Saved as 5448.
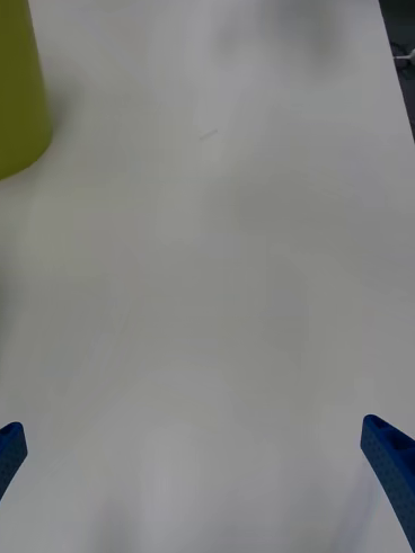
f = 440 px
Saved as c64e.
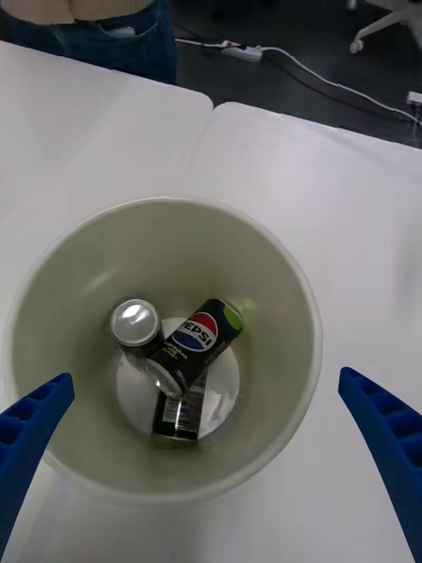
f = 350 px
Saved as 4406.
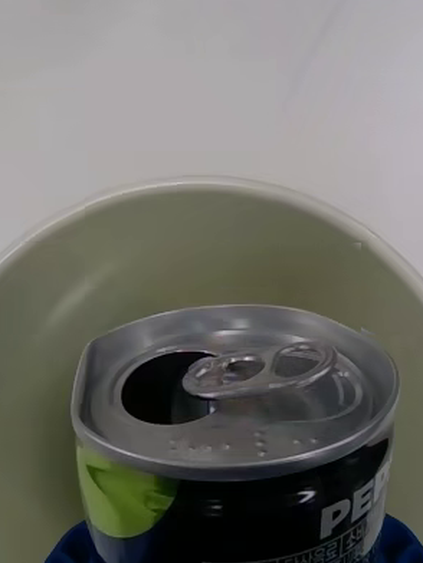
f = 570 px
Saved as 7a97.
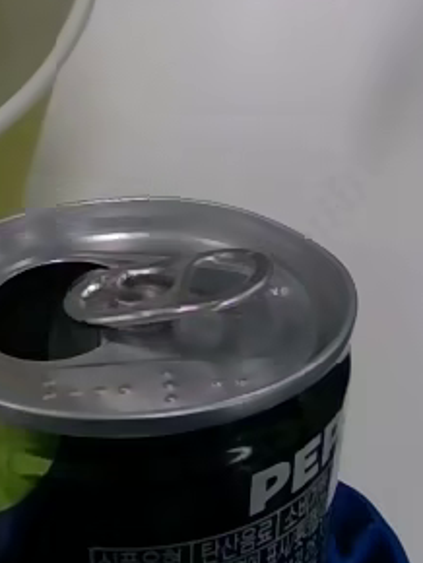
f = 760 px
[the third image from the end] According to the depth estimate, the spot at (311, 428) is 42.0 cm from the camera.
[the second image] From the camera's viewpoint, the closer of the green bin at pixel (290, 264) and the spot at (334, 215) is the green bin at pixel (290, 264).
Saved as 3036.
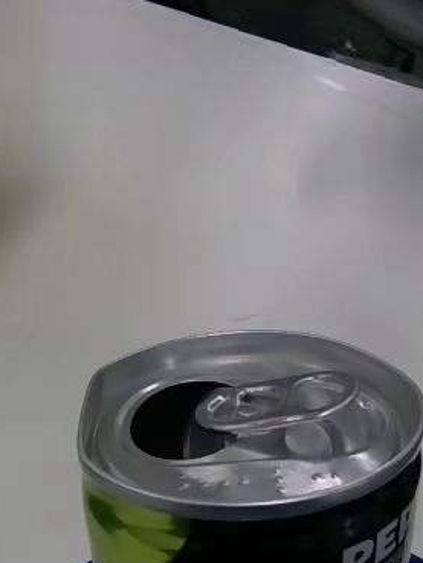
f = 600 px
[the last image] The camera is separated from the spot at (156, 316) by 38.1 cm.
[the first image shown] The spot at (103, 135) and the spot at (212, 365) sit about 31.6 cm from each other.
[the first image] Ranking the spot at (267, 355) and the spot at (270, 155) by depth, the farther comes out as the spot at (270, 155).
